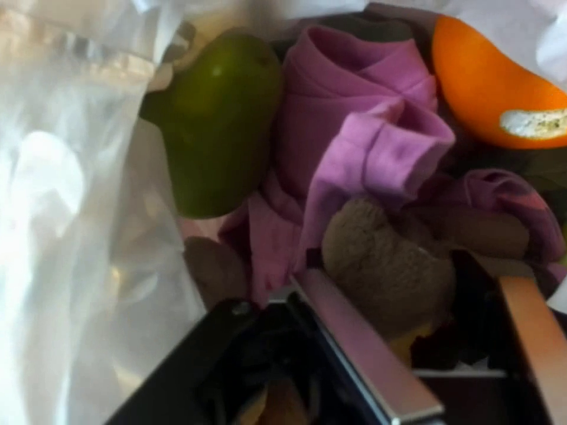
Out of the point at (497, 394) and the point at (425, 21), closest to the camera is the point at (497, 394).
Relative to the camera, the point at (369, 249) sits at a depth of 122 millimeters.
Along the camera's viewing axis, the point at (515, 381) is 88 millimeters out.
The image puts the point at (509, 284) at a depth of 115 millimeters.
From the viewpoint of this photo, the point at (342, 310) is 106 millimeters away.
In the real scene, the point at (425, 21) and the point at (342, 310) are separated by 134 millimeters, point to point.
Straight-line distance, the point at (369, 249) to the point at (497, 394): 49 millimeters.
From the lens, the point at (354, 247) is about 123 millimeters away.
